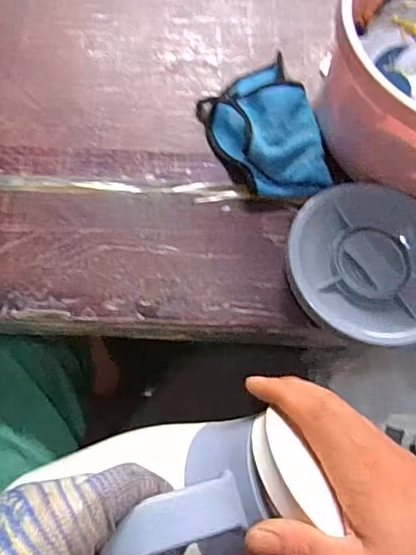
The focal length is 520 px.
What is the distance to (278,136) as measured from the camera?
466 mm

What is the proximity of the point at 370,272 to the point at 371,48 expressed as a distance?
0.200 m

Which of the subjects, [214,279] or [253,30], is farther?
[253,30]

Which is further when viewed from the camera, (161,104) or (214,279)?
(161,104)

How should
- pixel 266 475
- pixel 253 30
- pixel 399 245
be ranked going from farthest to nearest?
pixel 253 30 > pixel 399 245 > pixel 266 475

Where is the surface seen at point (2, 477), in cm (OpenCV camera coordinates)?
(-17.6, 16.7, 46.0)

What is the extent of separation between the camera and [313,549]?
270 millimetres

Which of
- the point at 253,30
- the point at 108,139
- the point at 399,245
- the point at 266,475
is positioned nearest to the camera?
the point at 266,475

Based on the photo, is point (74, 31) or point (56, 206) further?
point (74, 31)

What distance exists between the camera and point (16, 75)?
501 mm

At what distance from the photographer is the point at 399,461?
0.302 m

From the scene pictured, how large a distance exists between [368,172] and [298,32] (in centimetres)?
20.5

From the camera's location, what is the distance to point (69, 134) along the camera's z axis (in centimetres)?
48.5

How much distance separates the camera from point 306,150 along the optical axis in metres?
0.474

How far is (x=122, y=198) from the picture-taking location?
1.540 ft

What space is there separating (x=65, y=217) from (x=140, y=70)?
181mm

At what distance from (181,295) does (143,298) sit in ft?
0.106

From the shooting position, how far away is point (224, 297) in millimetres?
445

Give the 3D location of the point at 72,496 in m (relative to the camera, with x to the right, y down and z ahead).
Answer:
(-0.065, 0.102, 0.260)

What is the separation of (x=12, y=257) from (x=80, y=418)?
19.4 cm

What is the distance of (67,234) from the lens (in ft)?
1.485

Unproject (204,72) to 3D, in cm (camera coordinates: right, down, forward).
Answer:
(-0.4, -21.6, 52.4)

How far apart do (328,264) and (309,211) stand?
1.83 inches
